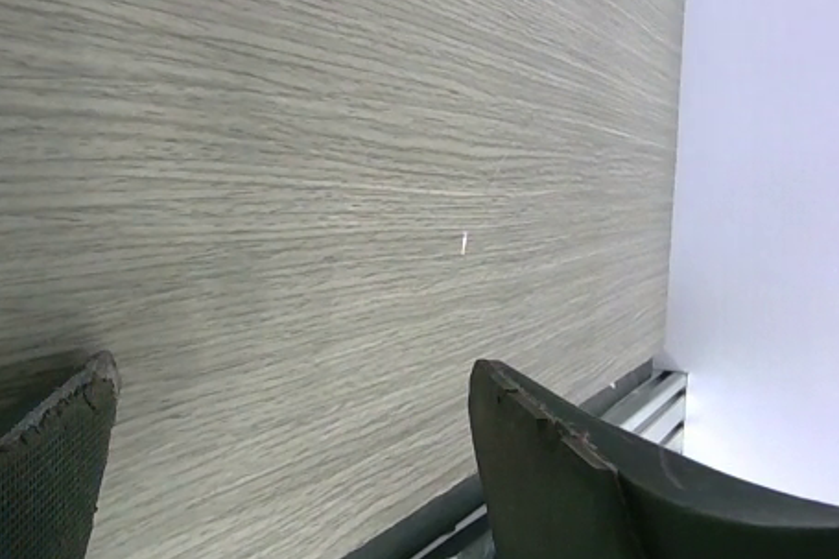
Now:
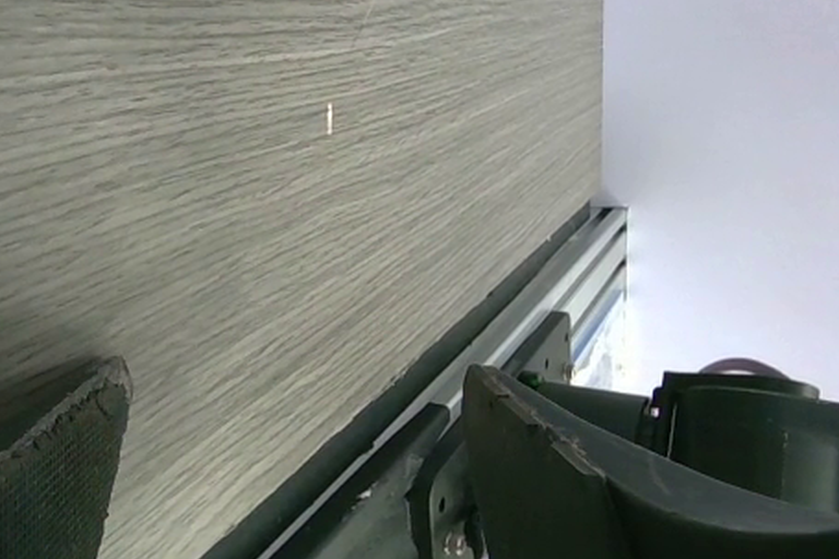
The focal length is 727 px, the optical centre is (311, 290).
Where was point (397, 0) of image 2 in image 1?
[517, 164]
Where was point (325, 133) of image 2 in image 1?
[460, 253]
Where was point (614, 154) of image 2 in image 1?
[677, 322]
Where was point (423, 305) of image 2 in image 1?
hidden
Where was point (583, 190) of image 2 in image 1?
[648, 347]
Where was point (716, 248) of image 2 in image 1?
[772, 421]
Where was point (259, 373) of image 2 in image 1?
[395, 425]
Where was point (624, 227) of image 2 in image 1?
[683, 391]
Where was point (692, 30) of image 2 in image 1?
[753, 220]
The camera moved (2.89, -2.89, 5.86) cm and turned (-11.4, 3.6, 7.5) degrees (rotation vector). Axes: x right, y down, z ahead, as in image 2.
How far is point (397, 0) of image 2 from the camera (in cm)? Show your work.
Same point in image 1: (517, 164)
Lens distortion: small
Without the rotation = (517, 164) rotated by (11.4, -3.6, -7.5) degrees = (451, -14)
Parallax in x = 451 - 397 = 54 px
Pixels from centre = 451 - 311 = 140 px
Depth = (focal length · move right - pixels from centre · move ahead) / parallax = (727 · 2.89 - 140 · 5.86) / 54 = (2101.03 - 820.4) / 54 = 1280.63 / 54 = 23.7 cm
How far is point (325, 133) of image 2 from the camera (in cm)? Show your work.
Same point in image 1: (460, 253)
Lens distortion: small
Without the rotation = (460, 253) rotated by (11.4, -3.6, -7.5) degrees = (401, 89)
Parallax in x = 401 - 325 = 76 px
Pixels from centre = 401 - 311 = 90 px
Depth = (focal length · move right - pixels from centre · move ahead) / parallax = (727 · 2.89 - 90 · 5.86) / 76 = (2101.03 - 527.4) / 76 = 1573.63 / 76 = 20.7 cm
